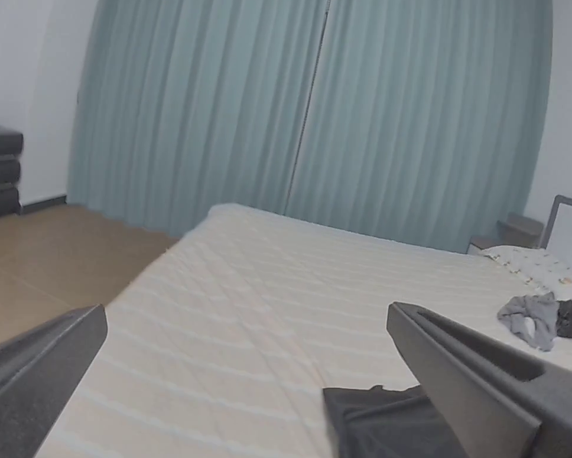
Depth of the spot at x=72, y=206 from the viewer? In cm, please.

206.5 cm.

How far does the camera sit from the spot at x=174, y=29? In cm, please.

163.5 cm.

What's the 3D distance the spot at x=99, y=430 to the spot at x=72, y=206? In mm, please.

2264 mm.

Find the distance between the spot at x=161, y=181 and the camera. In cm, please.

194.5 cm.

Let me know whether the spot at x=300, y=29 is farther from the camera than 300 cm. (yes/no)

No.

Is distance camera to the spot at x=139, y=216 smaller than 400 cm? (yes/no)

Yes.

